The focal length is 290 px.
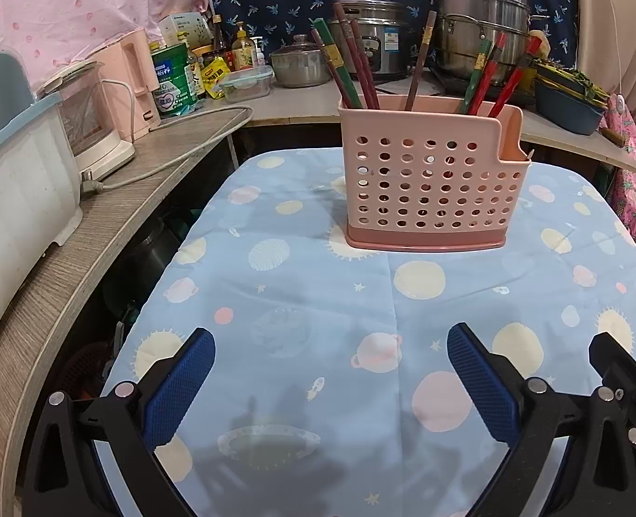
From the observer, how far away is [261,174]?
0.437 m

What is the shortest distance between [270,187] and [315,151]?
0.422ft

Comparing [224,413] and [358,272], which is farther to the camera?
[358,272]

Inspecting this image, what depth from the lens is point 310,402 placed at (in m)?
0.195

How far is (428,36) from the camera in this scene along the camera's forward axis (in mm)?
188

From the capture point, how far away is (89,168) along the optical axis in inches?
14.51

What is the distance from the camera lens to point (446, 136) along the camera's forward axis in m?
0.198

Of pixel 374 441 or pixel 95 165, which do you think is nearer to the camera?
pixel 374 441

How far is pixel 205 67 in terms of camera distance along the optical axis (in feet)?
2.350

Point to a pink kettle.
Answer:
(131,81)

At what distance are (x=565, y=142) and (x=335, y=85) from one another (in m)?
0.616

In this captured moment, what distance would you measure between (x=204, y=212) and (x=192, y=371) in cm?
32.7

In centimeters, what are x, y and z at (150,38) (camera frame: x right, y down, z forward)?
(-54.9, -68.6, 58.4)

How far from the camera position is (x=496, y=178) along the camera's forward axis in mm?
219

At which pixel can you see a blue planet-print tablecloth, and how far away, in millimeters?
(309, 286), 273 millimeters

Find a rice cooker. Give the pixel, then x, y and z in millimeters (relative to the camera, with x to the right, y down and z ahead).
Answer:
(374, 35), at (150, -603, 590)

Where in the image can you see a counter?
(291, 105)

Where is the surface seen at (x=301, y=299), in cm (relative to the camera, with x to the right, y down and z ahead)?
(-1.5, 3.8, 26.2)

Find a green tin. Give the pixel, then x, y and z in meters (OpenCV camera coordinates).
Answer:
(172,77), at (-0.381, -0.458, 0.557)

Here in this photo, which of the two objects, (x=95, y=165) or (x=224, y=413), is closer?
(x=224, y=413)

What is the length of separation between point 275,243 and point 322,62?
63.0 centimetres

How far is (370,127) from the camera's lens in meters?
0.209
